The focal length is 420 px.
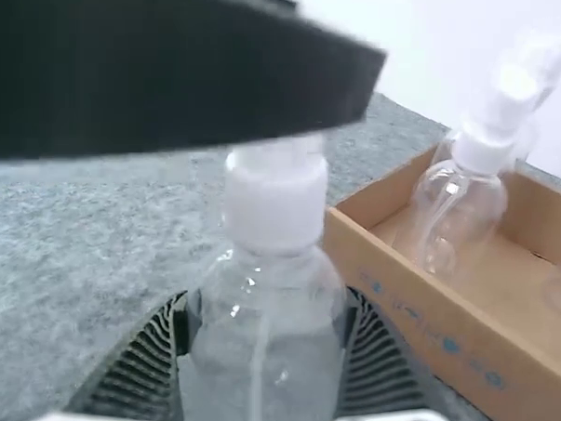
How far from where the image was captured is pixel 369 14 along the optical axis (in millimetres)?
486

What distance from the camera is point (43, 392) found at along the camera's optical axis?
0.700 feet

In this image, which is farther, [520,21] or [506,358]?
[520,21]

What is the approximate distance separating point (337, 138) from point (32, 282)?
11.17 inches

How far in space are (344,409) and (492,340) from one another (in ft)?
0.483

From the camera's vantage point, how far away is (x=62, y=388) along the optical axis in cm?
21.6

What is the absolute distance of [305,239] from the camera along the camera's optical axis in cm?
9.4

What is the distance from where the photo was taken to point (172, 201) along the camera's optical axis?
324 millimetres

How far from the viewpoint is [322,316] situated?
0.109m

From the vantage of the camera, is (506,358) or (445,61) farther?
(445,61)

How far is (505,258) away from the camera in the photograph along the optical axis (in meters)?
0.307

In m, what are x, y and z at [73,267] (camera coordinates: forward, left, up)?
(0.271, 0.133, -0.036)

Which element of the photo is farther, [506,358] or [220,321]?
[506,358]

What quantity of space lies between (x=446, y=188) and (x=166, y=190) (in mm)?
217

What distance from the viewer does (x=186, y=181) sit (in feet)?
1.133

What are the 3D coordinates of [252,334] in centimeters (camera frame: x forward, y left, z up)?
(10.7, 0.7, -3.2)
